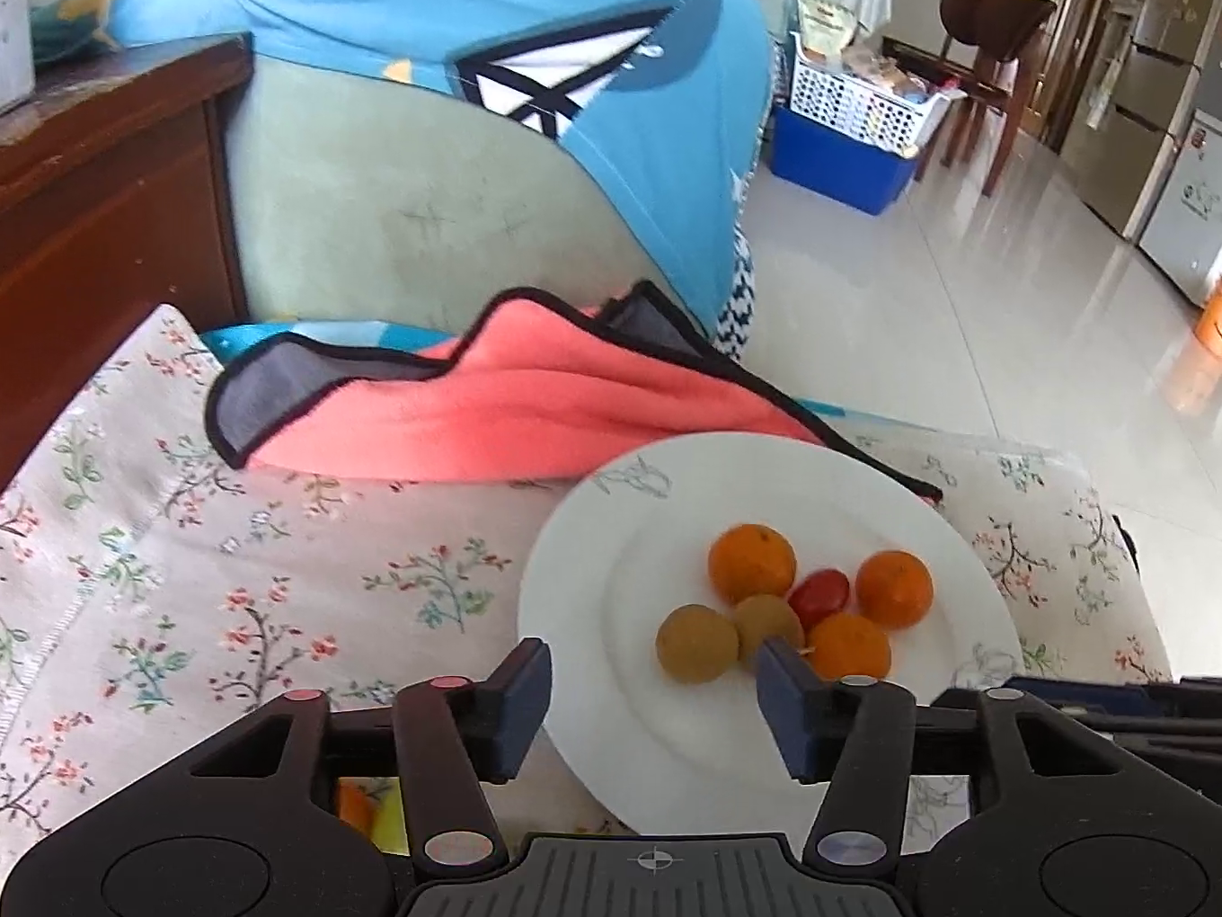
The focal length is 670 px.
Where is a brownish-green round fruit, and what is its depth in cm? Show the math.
Pixel: (698, 642)
Edges: (664, 669), (727, 618)
Size in pixels = √((727 - 664)² + (669 - 618)²) = 81 px
Real size ≈ 2.8 cm
Distance from the camera = focal length · real size / size in pixels = 670 · 2.8 / 81 = 23.2 cm
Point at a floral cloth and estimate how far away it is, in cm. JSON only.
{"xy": [139, 593], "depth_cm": 21.7}
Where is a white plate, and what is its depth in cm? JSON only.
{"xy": [678, 760], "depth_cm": 20.9}
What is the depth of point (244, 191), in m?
0.33
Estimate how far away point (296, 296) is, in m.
0.38
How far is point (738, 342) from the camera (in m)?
0.51
